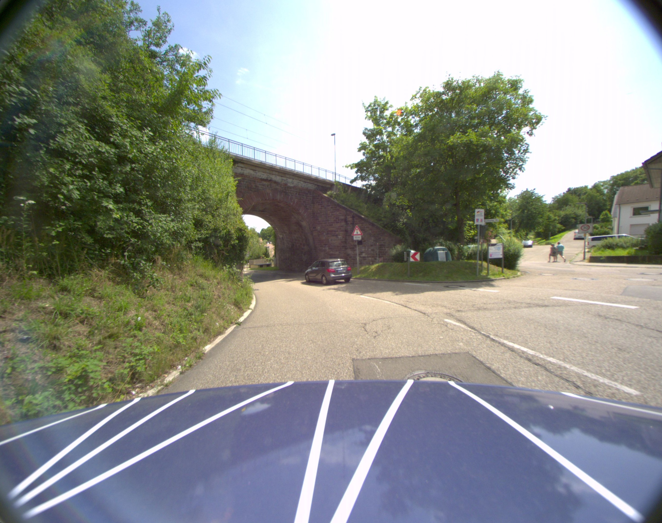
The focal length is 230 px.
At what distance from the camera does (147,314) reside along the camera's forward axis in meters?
4.13

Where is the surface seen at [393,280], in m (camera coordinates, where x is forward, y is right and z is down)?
(13.50, 3.56, 0.94)

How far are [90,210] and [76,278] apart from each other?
118 cm

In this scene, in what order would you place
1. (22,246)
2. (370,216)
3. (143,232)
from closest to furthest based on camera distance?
(22,246)
(143,232)
(370,216)

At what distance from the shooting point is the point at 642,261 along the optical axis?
49.3 feet

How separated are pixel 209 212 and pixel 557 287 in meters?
13.8

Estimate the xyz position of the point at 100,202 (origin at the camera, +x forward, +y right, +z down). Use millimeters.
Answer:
(3837, -3824, -1011)

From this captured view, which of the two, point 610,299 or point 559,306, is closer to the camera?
point 559,306

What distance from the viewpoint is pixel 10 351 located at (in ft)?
7.98

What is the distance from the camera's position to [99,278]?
4318 mm

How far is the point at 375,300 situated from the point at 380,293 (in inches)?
67.7

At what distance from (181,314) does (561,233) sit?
9320 centimetres

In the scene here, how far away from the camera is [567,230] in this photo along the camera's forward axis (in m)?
75.1

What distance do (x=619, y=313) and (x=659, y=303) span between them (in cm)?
199

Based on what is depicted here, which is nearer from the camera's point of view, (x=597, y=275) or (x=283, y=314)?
(x=283, y=314)

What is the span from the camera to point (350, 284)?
14.3 metres

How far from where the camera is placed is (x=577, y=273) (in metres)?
12.6

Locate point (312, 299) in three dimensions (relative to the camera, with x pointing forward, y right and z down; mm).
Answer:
(10261, -892, 1549)

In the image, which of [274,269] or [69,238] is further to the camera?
[274,269]

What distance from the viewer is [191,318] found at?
15.4 feet

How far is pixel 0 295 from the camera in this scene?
2938 millimetres

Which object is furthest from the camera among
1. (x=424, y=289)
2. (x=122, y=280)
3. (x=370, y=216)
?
(x=370, y=216)

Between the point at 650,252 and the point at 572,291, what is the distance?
15198 millimetres
